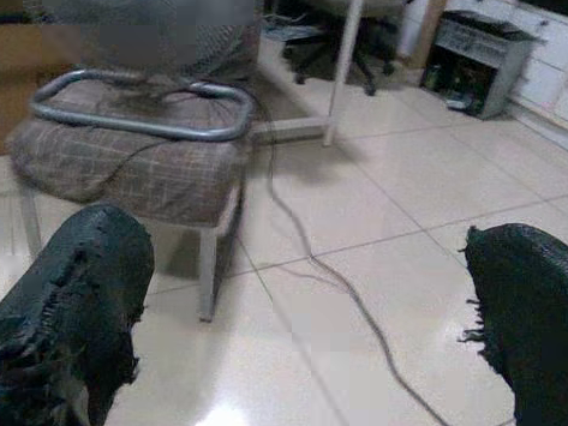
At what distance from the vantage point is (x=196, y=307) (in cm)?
111.9

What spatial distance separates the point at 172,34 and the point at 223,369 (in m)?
0.65

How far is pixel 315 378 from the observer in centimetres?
101.2

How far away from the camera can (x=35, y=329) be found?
62 millimetres

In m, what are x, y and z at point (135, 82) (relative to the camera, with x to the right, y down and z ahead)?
(-0.323, -0.284, 1.051)

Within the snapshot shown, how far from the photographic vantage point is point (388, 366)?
1.06 metres

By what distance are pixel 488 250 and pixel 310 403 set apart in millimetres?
942

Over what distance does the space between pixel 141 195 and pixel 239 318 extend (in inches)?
15.74

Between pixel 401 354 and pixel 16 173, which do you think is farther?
pixel 401 354

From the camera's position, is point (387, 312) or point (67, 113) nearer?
point (67, 113)

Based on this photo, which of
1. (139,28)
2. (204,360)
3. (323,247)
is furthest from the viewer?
(323,247)

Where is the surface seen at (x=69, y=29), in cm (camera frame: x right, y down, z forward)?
(-38.1, -32.5, 85.1)

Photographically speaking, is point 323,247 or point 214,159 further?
point 323,247

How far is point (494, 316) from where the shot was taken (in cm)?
9.9

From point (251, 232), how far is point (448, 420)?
652 millimetres

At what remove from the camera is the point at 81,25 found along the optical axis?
83.4 cm

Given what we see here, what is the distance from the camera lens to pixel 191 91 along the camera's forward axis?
1053mm

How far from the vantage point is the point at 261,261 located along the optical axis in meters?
1.26

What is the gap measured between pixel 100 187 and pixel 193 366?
0.41 meters

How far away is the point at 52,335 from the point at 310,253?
49.29 inches

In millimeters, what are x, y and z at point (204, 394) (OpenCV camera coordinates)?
(-152, 344, 951)

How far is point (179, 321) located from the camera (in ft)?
3.55

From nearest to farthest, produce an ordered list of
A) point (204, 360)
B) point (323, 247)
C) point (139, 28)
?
point (139, 28)
point (204, 360)
point (323, 247)
